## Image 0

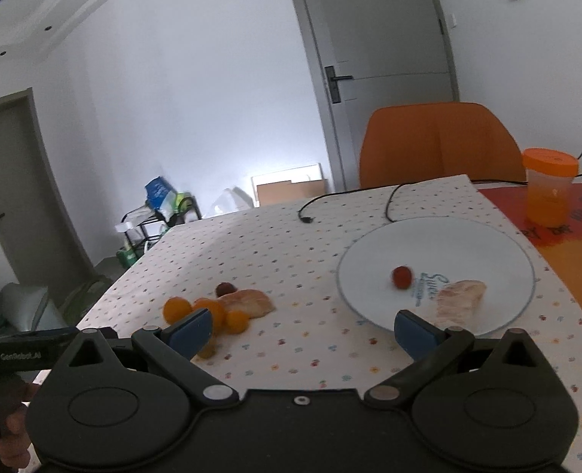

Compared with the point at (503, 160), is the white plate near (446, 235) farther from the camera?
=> No.
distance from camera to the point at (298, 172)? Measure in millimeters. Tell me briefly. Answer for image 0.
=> It's 1798mm away.
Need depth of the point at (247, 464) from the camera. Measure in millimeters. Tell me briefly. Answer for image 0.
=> I'd say 36mm.
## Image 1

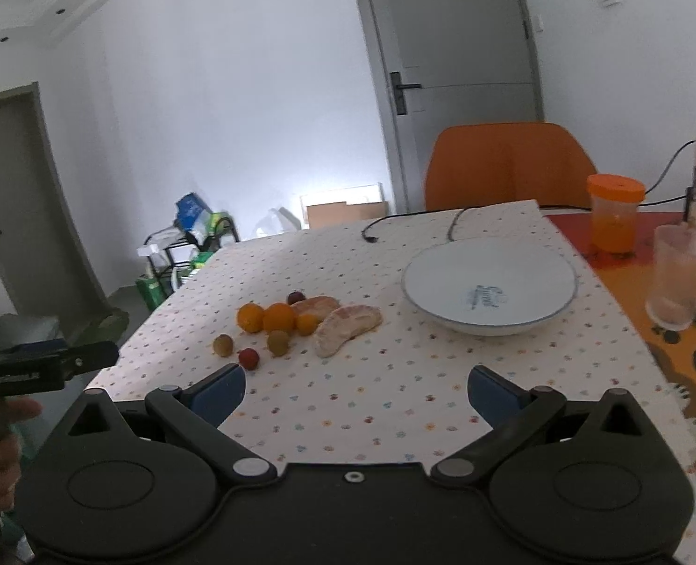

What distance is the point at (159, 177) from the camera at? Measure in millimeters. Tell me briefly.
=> About 2037mm.
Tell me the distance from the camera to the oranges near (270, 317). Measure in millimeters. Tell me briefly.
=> Looks like 407mm.
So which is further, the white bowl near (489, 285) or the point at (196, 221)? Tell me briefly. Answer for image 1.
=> The point at (196, 221) lies farther out.
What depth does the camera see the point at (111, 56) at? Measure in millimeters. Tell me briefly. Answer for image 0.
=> It's 1550mm away.
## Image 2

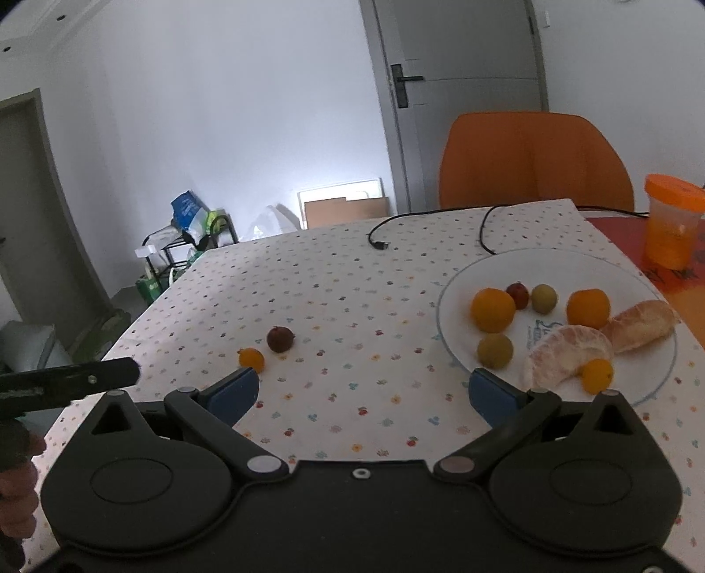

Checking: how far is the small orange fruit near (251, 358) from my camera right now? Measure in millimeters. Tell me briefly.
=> That's 283mm.
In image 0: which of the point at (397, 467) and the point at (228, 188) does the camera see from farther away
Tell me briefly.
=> The point at (228, 188) lies farther out.
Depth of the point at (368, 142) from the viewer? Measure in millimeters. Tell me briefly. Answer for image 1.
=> That's 1776mm.
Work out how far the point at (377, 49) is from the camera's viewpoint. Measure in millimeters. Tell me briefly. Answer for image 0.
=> It's about 1352mm away.
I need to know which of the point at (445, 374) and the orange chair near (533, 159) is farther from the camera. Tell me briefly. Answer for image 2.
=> I think the orange chair near (533, 159).
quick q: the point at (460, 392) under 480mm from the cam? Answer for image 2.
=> Yes.
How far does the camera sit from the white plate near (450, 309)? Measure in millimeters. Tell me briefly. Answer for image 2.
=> About 264mm.
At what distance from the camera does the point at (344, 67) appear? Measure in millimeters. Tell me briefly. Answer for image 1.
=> About 1587mm.
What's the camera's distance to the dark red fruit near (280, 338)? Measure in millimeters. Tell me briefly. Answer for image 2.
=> Roughly 304mm.
